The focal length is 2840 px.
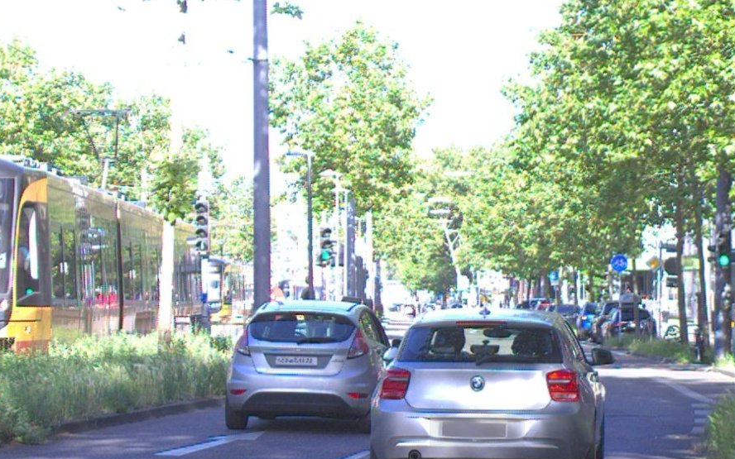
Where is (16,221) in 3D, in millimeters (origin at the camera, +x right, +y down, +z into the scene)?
(-6245, -139, 50506)

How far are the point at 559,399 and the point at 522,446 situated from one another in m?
0.46

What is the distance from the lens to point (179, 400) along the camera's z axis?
112ft

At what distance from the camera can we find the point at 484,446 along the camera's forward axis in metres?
21.0

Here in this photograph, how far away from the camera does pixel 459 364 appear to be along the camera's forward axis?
2118 centimetres

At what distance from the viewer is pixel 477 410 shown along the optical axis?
69.1 ft

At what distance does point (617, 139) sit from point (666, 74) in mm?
4103

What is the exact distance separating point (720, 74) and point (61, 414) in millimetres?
27420

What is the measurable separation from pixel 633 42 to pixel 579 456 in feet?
130

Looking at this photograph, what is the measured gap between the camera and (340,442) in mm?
28978

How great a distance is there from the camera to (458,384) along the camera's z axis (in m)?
21.1

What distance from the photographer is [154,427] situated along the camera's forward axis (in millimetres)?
31092

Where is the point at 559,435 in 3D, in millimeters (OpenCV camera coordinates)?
(1423, 1521, 20996)

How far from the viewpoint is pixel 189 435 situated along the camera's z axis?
29.6 meters

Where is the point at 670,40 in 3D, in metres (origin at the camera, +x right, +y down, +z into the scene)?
(6.06, -3.74, 56.72)

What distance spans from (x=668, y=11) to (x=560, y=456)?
34.5m

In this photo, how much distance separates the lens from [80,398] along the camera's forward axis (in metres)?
29.3
